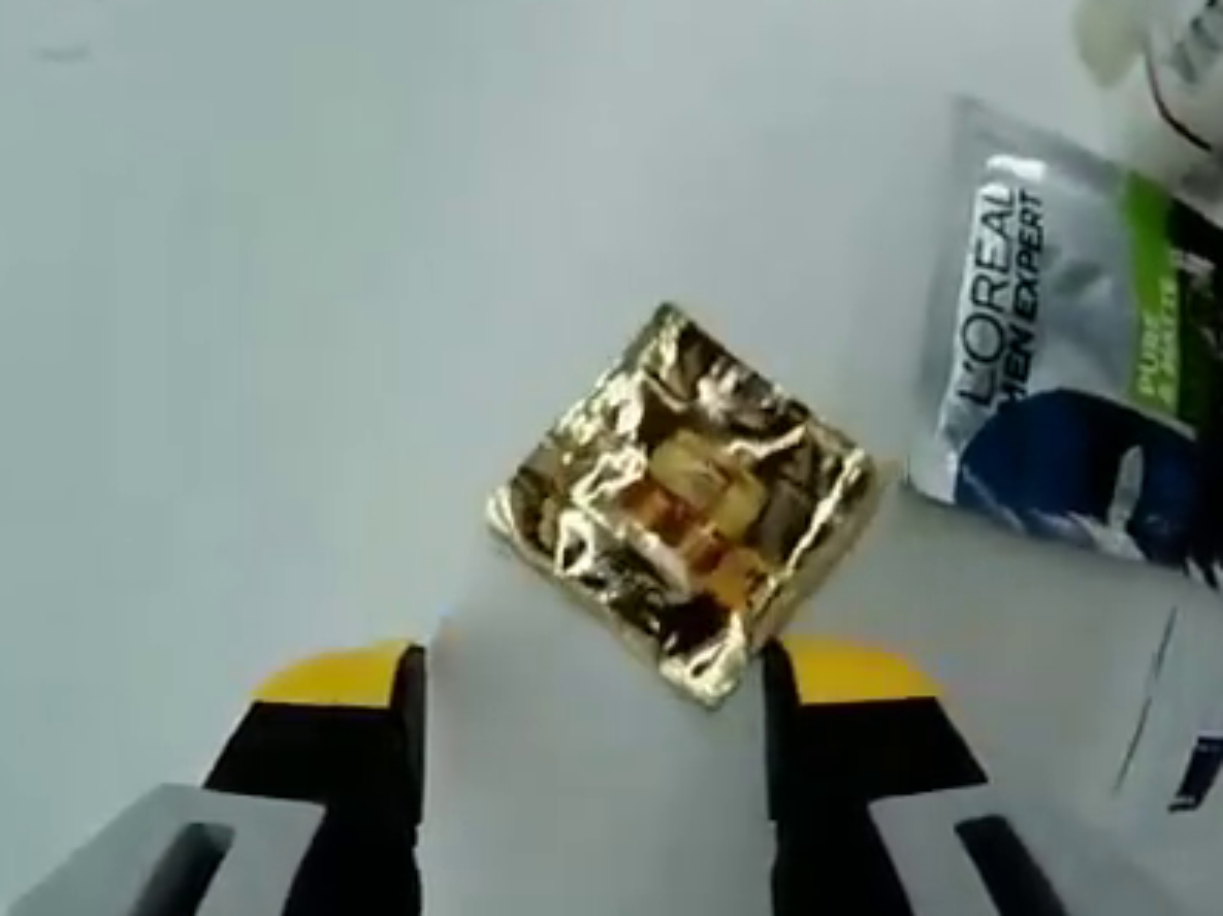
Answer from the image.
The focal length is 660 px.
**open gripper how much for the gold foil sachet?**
6.4 centimeters

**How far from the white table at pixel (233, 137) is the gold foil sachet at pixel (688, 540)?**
17.5 centimeters

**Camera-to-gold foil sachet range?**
13.0 centimeters

